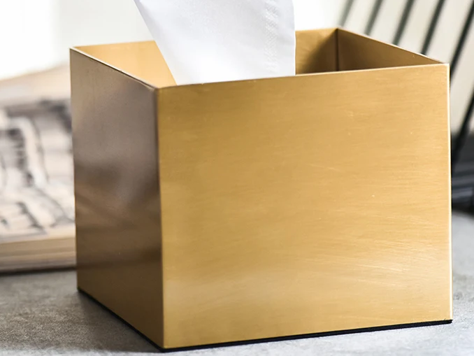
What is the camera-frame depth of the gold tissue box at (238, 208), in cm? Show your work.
Edges: (74, 188), (451, 188)
True size parallel to the image plane ≈ 17.6 cm
Size in pixels = 451 − 74 = 377 px
Focal length ≈ 2320 px
Distance = focal length × true size ÷ size in pixels = 2320 × 17.6 ÷ 377 = 108.3 cm
